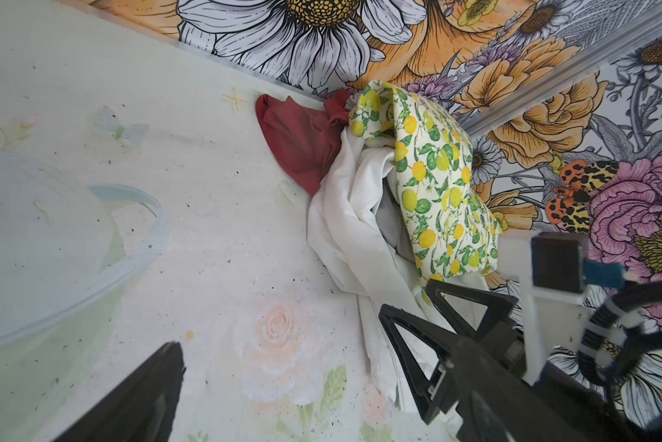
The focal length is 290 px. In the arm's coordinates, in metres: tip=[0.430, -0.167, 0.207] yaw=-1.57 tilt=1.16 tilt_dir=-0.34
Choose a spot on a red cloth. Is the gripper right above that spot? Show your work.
Red cloth: at (303, 133)
Where the gripper would land: (162, 382)
Error right in the picture ~ 0.095 m
Error up in the picture ~ 0.271 m
Picture right, in the arm's axes = (cos(yaw), sin(yaw)) = (cos(-1.57), sin(-1.57)) = (0.001, -1.000)
Picture up, in the arm's axes = (-sin(yaw), cos(yaw)) = (1.000, 0.001)
Move = error right * picture right + error up * picture up = 0.095 * (0.001, -1.000) + 0.271 * (1.000, 0.001) = (0.271, -0.095) m
Goal = tip + move = (0.430, -0.167) + (0.271, -0.095) = (0.701, -0.262) m
Length of the move = sqrt(0.271**2 + (-0.095)**2) = 0.287 m
Lined up (within 0.02 m)? 0.287 >= 0.02, so no
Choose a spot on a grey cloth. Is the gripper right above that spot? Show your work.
Grey cloth: at (388, 213)
Where the gripper would land: (162, 382)
Error right in the picture ~ 0.210 m
Error up in the picture ~ 0.179 m
Picture right, in the arm's axes = (cos(yaw), sin(yaw)) = (cos(-1.57), sin(-1.57)) = (0.001, -1.000)
Picture up, in the arm's axes = (-sin(yaw), cos(yaw)) = (1.000, 0.001)
Move = error right * picture right + error up * picture up = 0.210 * (0.001, -1.000) + 0.179 * (1.000, 0.001) = (0.179, -0.210) m
Goal = tip + move = (0.430, -0.167) + (0.179, -0.210) = (0.609, -0.377) m
Length of the move = sqrt(0.179**2 + (-0.210)**2) = 0.276 m
Lined up (within 0.02 m)? 0.276 >= 0.02, so no
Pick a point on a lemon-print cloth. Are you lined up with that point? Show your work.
Lemon-print cloth: at (453, 229)
Where the gripper would land: (162, 382)
Error right in the picture ~ 0.310 m
Error up in the picture ~ 0.174 m
Picture right, in the arm's axes = (cos(yaw), sin(yaw)) = (cos(-1.57), sin(-1.57)) = (0.001, -1.000)
Picture up, in the arm's axes = (-sin(yaw), cos(yaw)) = (1.000, 0.001)
Move = error right * picture right + error up * picture up = 0.310 * (0.001, -1.000) + 0.174 * (1.000, 0.001) = (0.174, -0.310) m
Goal = tip + move = (0.430, -0.167) + (0.174, -0.310) = (0.604, -0.477) m
Length of the move = sqrt(0.174**2 + (-0.310)**2) = 0.355 m
Lined up (within 0.02 m)? 0.355 >= 0.02, so no
